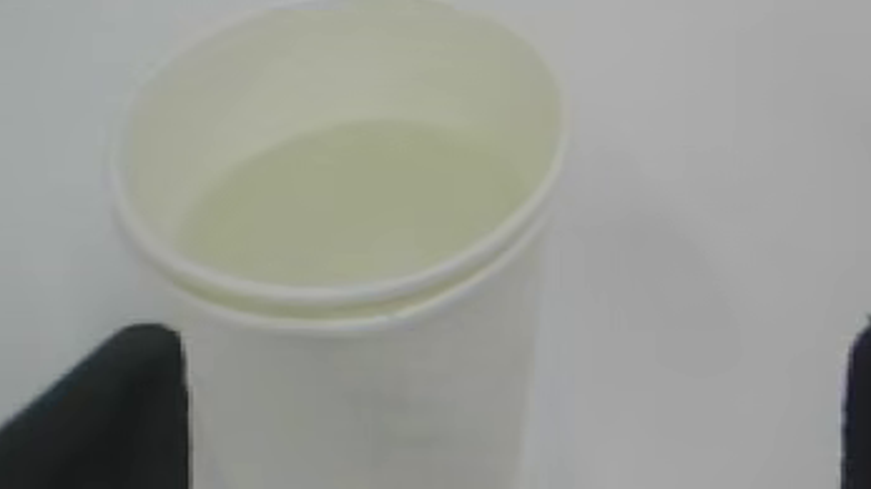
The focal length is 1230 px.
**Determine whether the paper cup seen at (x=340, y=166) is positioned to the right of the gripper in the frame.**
No

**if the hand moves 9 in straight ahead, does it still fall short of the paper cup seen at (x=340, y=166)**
No

